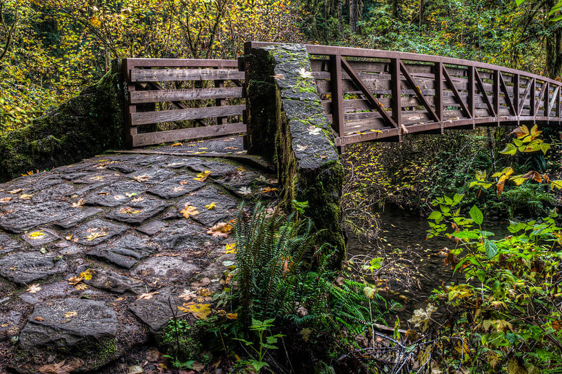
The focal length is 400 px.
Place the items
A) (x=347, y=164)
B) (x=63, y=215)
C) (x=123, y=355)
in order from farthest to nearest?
(x=347, y=164) > (x=63, y=215) > (x=123, y=355)

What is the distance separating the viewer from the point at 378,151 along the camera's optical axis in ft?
41.1

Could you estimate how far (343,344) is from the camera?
8.76 ft

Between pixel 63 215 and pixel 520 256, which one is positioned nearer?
pixel 520 256

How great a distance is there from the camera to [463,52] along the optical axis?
49.0ft

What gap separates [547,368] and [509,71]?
979 cm

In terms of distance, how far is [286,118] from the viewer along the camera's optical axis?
4.17 meters

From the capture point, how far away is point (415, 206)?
1313cm

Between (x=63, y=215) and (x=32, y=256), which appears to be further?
(x=63, y=215)

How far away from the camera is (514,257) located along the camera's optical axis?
9.04ft

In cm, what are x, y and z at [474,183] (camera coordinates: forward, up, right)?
(251, 2, 126)

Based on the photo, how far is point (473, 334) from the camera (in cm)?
279

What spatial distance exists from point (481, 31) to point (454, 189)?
6353 millimetres

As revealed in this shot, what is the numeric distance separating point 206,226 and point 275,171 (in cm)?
125

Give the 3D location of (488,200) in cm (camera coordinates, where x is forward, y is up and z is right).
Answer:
(1261, -43, 682)

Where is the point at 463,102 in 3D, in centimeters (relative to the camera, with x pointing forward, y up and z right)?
(845, 188, 403)

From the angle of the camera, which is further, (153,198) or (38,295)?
(153,198)

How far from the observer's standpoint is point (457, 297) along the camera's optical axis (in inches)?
106

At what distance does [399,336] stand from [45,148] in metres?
5.80

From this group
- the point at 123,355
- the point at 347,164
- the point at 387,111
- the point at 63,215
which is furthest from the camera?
the point at 347,164

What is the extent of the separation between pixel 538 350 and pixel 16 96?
35.4ft

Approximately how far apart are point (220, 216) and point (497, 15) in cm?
1485

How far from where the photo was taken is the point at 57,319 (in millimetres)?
2561
